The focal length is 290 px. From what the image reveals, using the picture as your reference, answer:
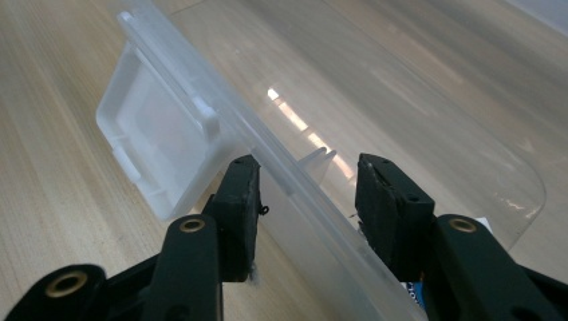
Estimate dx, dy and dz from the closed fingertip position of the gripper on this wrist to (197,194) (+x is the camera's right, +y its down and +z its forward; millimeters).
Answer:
(-43, 7, 3)

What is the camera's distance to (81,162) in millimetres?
185

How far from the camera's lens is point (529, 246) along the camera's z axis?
7.13 inches

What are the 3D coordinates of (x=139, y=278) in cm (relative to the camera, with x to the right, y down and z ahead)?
(-3.0, 2.5, 6.0)

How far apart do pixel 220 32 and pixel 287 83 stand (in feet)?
0.256

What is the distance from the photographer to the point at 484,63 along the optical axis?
0.255 meters

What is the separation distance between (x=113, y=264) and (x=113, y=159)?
66 millimetres

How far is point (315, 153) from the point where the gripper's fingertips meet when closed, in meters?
0.090

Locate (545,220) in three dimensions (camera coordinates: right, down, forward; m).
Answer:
(0.173, 0.040, 0.190)

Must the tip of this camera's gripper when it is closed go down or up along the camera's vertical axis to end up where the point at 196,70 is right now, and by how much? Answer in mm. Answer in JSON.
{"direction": "up", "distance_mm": 35}

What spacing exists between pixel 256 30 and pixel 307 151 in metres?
0.127

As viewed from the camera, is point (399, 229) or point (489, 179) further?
point (489, 179)

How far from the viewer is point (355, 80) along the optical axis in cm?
23.4

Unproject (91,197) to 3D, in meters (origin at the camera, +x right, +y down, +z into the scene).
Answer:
(-0.116, 0.023, 0.176)

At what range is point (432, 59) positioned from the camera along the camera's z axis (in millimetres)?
252

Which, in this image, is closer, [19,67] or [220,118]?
[220,118]

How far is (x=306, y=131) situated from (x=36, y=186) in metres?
0.173

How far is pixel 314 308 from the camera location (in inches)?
6.15

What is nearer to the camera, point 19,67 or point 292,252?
point 292,252

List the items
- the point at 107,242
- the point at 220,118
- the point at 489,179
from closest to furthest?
the point at 220,118 → the point at 107,242 → the point at 489,179

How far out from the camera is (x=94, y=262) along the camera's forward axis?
0.159 metres

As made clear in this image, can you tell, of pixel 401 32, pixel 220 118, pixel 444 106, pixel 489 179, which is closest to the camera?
pixel 220 118

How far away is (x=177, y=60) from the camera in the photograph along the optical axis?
93 mm

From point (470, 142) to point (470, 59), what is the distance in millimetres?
91

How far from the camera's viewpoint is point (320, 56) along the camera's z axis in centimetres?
24.4

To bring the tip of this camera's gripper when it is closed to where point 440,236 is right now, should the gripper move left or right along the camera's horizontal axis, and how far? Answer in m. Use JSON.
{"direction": "right", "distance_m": 0.026}

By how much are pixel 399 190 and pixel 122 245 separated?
0.157m
